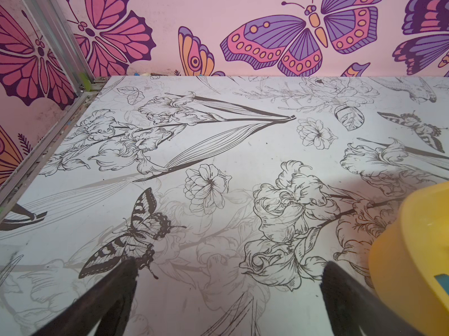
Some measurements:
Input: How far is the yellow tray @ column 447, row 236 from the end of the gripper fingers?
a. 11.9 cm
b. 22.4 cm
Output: b. 22.4 cm
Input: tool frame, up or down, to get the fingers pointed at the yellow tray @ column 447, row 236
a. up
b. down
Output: b. down
